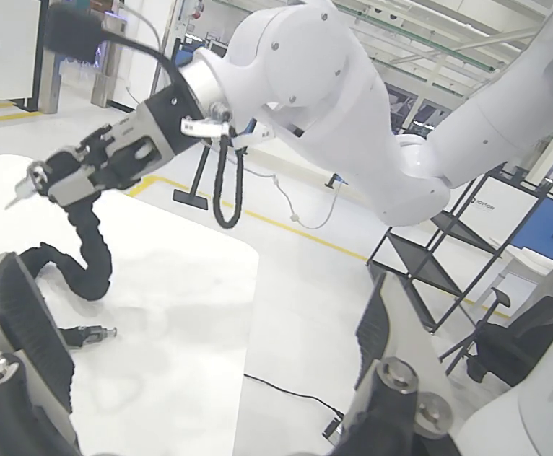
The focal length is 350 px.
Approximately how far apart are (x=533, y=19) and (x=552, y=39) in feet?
19.601

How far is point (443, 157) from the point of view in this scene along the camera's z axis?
45.7cm

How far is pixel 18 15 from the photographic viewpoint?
9.033 ft

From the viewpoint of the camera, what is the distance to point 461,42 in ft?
18.610

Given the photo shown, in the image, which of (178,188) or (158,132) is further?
(178,188)

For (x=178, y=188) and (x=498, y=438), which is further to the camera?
(x=178, y=188)

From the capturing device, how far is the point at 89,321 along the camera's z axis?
368 millimetres

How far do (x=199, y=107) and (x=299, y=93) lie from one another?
86 millimetres

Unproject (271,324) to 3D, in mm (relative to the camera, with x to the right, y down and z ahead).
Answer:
(-22, 521, 1869)

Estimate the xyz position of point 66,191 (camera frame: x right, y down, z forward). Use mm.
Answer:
(-188, -35, 284)

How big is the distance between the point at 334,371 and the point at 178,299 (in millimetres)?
1418

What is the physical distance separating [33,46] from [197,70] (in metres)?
3.969

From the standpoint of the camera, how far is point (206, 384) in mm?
370

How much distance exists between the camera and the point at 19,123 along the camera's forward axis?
9.808 feet

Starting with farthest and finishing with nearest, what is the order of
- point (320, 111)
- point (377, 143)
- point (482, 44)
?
1. point (482, 44)
2. point (377, 143)
3. point (320, 111)

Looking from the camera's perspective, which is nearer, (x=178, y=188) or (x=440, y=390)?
(x=440, y=390)

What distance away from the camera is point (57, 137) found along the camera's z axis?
9.991ft

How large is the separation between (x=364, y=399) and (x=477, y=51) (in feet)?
22.345

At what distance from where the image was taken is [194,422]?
31.9cm

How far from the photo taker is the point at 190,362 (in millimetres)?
386

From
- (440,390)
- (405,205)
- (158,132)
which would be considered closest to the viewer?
(440,390)

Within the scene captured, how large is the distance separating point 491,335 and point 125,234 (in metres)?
1.680

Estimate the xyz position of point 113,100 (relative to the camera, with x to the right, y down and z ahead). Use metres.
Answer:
(-2.209, -1.775, 4.510)
